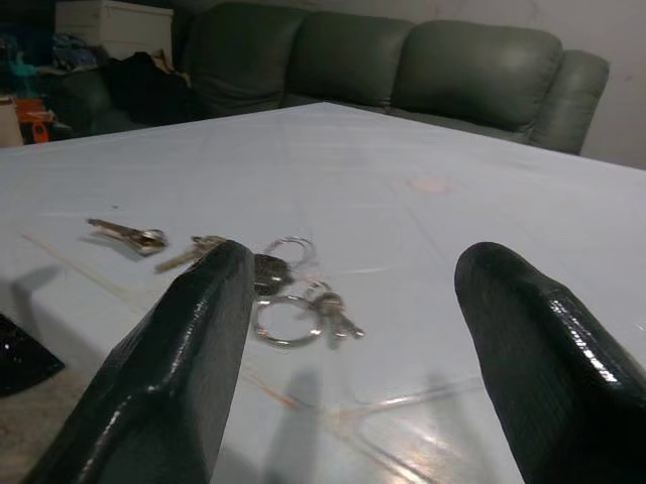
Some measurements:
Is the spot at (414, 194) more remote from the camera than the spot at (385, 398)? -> yep
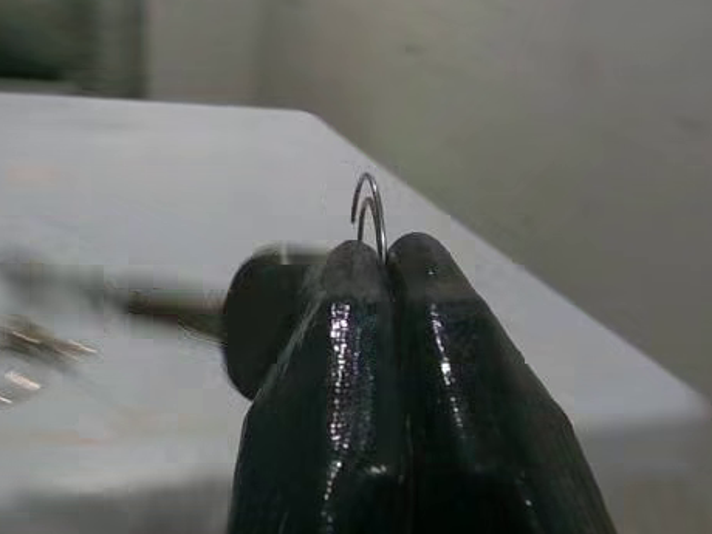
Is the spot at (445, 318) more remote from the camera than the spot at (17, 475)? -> nope
